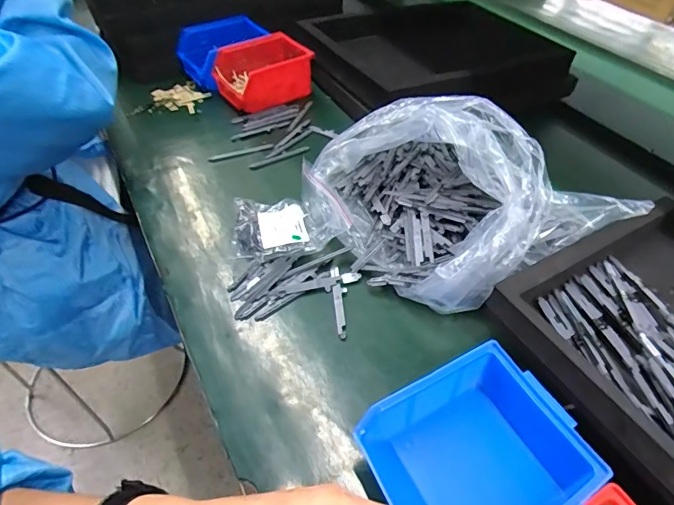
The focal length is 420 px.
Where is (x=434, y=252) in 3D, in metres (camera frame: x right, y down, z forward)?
(0.109, 0.000, 0.463)

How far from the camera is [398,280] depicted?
439 mm

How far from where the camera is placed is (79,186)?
2.325 ft

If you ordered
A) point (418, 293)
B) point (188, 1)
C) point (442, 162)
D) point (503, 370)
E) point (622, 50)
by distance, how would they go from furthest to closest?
point (622, 50)
point (188, 1)
point (442, 162)
point (418, 293)
point (503, 370)

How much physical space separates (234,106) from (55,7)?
0.253 metres

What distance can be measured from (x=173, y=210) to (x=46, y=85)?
0.577 ft

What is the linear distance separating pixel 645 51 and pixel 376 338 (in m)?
1.067

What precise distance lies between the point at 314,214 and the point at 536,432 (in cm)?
33.1

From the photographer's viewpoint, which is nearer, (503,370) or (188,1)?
(503,370)

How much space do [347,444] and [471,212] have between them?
0.270 metres

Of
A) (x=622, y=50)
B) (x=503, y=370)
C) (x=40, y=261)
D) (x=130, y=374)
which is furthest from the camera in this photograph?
(x=130, y=374)

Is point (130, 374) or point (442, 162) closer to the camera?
point (442, 162)

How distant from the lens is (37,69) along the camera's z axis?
466 mm

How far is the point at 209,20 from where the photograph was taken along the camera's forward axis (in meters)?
0.735

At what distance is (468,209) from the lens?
0.461 m

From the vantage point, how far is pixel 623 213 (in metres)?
0.430

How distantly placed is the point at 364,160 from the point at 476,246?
187mm

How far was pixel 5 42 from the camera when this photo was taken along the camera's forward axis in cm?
44.6

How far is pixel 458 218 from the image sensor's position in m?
0.461

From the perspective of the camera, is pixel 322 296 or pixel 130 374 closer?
pixel 322 296

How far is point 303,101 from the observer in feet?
2.368

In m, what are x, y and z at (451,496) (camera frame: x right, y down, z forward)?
(0.090, 0.191, 0.324)

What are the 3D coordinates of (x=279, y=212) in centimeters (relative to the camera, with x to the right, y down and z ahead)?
(-6.7, -4.8, 51.7)
